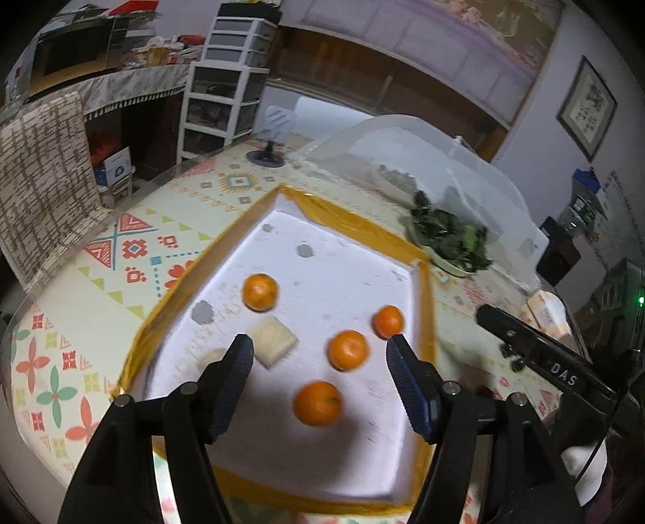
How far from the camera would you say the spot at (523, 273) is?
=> 486 mm
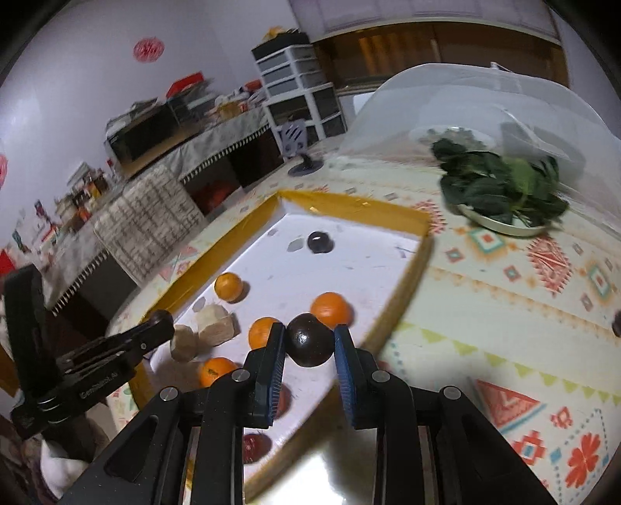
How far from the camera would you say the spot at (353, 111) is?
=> 1290 mm
